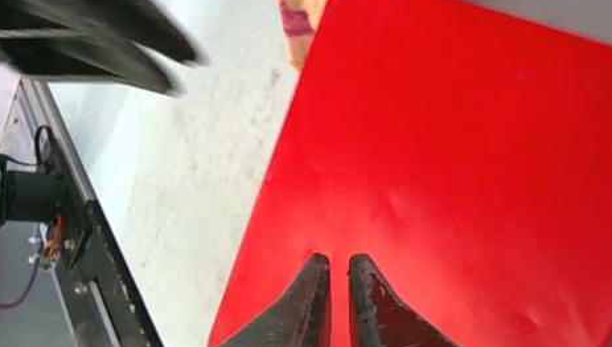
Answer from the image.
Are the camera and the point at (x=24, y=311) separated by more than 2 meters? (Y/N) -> N.
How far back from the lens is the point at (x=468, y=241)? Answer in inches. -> About 8.8 inches.
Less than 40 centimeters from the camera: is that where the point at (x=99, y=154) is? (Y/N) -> N.
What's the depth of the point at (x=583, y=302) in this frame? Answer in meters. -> About 0.187 meters.
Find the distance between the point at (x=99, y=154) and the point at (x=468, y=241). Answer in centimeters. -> About 54.8 centimeters.
